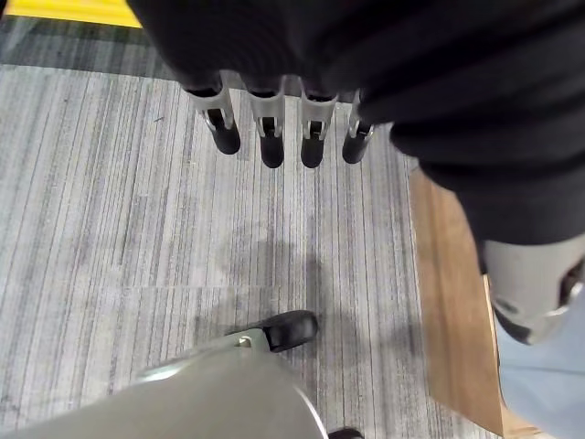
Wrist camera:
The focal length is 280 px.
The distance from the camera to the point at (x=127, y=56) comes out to 26 inches.
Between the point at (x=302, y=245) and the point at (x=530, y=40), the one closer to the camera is the point at (x=530, y=40).
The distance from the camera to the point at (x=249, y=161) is 25 inches.
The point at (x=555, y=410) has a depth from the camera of 14 inches.
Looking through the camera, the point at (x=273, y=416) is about 7 inches away.
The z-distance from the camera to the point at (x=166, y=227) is 23 inches.
